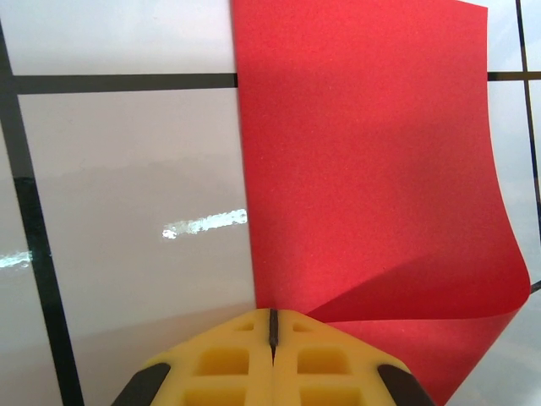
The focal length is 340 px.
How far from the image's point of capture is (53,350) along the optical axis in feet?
0.239

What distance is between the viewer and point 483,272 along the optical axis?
13.6 cm

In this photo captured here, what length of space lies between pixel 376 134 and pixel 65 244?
95 mm

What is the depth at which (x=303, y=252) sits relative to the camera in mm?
99

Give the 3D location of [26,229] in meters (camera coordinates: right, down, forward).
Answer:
(-0.052, 0.005, 0.071)

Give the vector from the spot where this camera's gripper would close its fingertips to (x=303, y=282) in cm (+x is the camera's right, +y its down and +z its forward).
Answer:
(0.9, -1.2, 0.5)

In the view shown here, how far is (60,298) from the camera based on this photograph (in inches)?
2.89

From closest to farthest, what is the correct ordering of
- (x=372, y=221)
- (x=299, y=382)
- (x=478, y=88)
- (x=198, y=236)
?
(x=299, y=382), (x=198, y=236), (x=372, y=221), (x=478, y=88)

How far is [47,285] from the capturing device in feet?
0.238

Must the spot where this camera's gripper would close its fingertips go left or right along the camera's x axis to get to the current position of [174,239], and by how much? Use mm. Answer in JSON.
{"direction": "left", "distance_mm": 25}

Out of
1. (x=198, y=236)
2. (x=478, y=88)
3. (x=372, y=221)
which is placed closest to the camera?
(x=198, y=236)

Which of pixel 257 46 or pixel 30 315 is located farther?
pixel 257 46

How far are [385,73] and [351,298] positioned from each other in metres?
0.076

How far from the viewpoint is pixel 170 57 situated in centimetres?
8.4

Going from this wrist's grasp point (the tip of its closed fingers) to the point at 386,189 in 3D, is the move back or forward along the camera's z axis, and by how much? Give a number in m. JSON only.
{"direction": "forward", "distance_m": 0.020}

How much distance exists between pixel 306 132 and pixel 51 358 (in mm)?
85

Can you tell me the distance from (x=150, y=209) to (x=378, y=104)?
0.080 meters

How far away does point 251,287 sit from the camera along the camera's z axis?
0.307ft

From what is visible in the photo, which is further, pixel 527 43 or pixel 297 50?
pixel 527 43

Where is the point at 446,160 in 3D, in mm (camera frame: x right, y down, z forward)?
(68, -17, 127)

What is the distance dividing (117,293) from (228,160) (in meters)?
0.043

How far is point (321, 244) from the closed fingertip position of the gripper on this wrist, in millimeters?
28

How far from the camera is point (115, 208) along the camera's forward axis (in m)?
0.079

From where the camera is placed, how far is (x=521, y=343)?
0.503 ft

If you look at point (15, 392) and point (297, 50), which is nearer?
point (15, 392)

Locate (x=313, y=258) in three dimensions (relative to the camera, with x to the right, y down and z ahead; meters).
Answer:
(0.013, 0.016, 0.100)

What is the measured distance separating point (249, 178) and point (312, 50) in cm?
4.3
